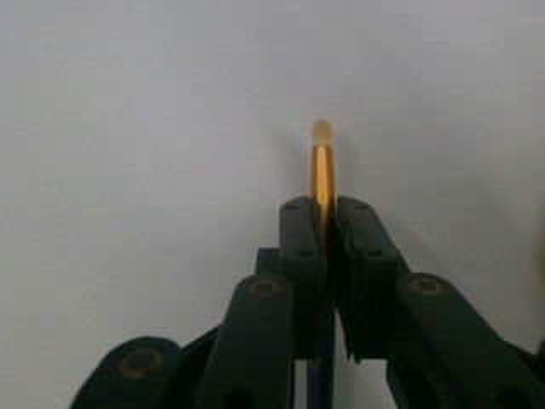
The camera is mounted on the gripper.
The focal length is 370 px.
Tell me the distance from the viewpoint to the thin pencil-like stick at pixel 321,166. In cm, please.
Answer: 10.9
distance from the thin pencil-like stick at pixel 321,166 to the surface at 481,392? In cm, please.
Answer: 7.4
Is the surface at 481,392 less than 2 centimetres from the camera?
Answer: No.
Can you tell how far the surface at 101,29 is from the camera? In cm, please.
Answer: 13.3
